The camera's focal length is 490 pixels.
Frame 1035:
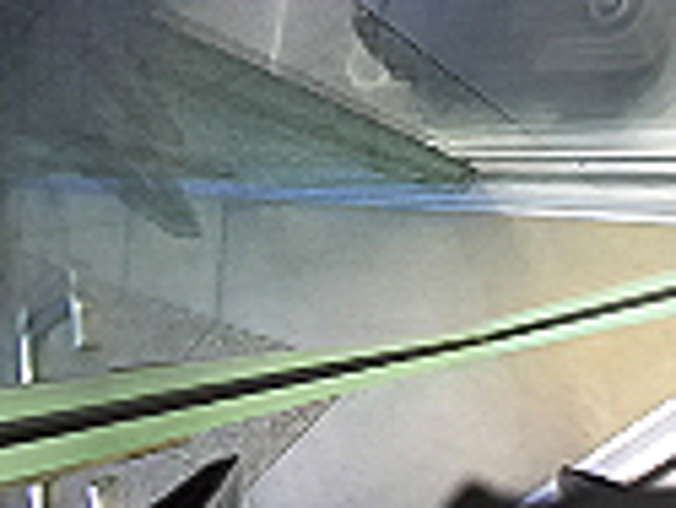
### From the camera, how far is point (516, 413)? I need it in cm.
about 112.9 centimeters

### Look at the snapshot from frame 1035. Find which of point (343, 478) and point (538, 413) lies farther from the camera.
point (343, 478)

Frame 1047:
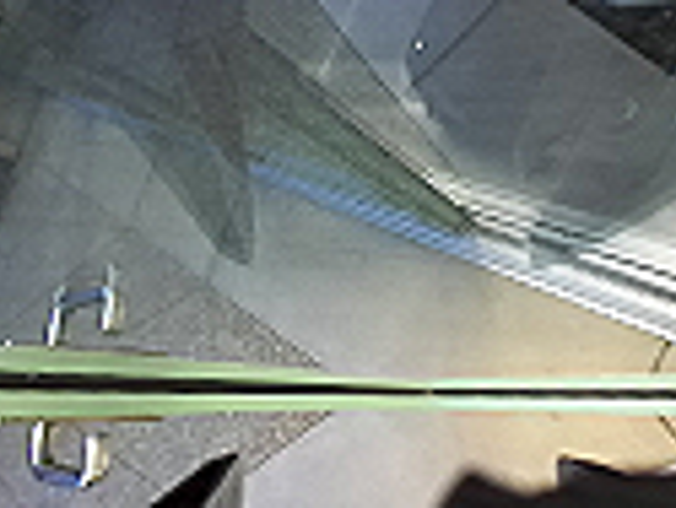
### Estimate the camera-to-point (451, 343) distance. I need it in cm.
about 119.2 centimeters

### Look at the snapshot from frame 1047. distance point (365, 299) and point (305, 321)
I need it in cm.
about 18.8 centimeters

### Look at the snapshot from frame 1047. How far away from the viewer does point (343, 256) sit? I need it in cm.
about 137.0 centimeters

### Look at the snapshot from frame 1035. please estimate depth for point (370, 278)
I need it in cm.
about 138.7 centimeters

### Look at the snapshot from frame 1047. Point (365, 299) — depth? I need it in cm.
about 132.0 centimeters

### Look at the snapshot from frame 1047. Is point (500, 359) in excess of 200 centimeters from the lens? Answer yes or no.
no

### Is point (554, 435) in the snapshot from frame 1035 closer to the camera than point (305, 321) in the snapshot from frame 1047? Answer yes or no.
yes

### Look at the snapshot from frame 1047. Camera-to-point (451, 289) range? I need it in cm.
about 122.8 centimeters

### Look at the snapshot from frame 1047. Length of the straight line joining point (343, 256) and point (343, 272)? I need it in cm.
about 4.6 centimeters

